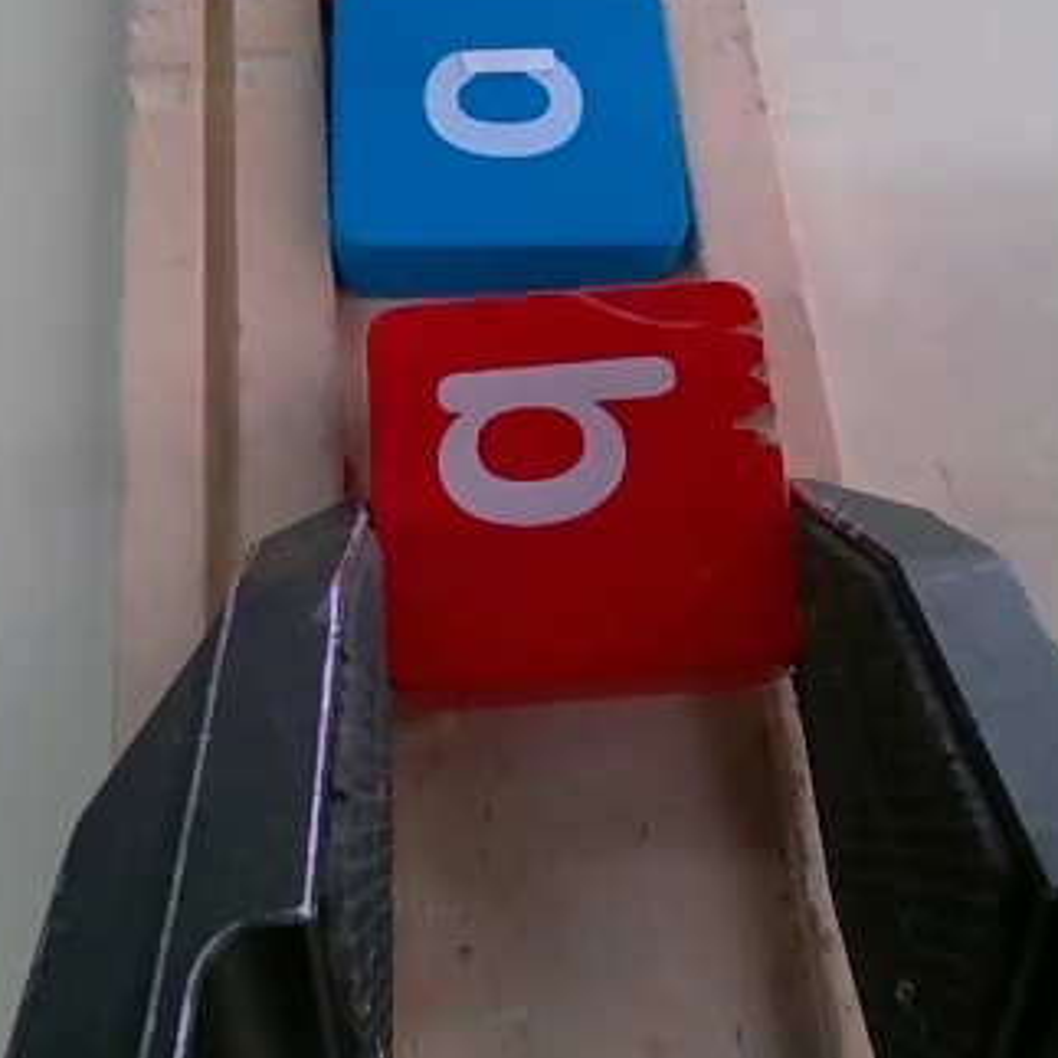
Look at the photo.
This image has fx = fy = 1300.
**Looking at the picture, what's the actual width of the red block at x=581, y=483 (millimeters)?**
31mm

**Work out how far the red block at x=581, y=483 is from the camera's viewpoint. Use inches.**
4in

